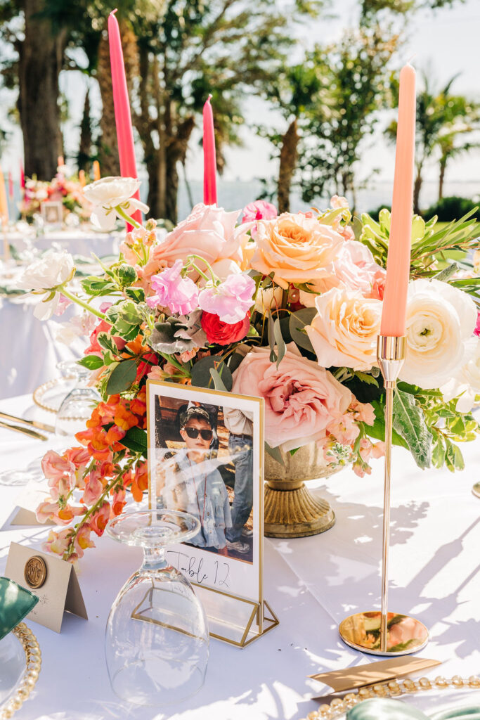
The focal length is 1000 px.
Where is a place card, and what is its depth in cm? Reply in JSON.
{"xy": [372, 673], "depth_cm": 82.5}
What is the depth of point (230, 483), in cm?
89.8
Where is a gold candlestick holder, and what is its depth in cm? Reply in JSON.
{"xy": [384, 622], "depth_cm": 85.6}
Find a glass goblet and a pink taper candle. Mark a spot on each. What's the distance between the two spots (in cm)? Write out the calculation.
Glass goblet: pixel (155, 616), depth ≈ 80.3 cm
Pink taper candle: pixel (401, 211), depth ≈ 78.0 cm
Difference in the image plane ≈ 37.5 cm
Depth difference = 80.3 − 78.0 = 2.3 cm
Distance = √(difference in the image plane² + depth difference²) = √(37.5² + 2.3²) = 37.6 cm
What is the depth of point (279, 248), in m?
0.904
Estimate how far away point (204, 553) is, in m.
0.932
